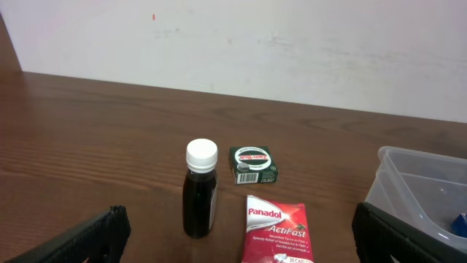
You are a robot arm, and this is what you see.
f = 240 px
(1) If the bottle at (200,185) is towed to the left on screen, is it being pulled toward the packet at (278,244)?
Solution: no
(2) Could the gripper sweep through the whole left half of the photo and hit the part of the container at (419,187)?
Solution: no
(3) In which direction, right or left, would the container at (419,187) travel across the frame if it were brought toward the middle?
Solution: left
